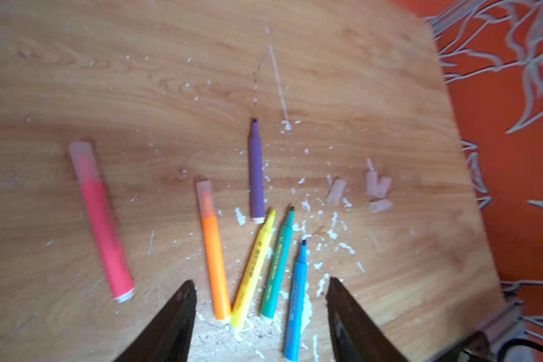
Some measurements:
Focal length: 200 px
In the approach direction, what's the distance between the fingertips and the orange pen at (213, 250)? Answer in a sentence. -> The axial distance from the jaws to the orange pen at (213, 250) is 0.090 m.
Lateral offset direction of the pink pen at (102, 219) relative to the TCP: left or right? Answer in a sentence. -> Relative to the end effector, the pink pen at (102, 219) falls on the left.
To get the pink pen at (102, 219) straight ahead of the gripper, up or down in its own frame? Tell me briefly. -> You'd move down.
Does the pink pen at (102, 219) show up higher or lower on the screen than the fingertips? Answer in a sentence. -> The pink pen at (102, 219) is higher in the 2D image.
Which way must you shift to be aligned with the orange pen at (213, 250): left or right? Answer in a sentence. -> To reach the orange pen at (213, 250), the hand has to go left.
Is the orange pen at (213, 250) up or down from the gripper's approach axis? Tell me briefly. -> You'd move down.
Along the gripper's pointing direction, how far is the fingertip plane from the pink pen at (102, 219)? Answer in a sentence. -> The forward distance from the fingertips along the approach axis to the pink pen at (102, 219) is 0.076 m.
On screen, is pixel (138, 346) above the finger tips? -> No.
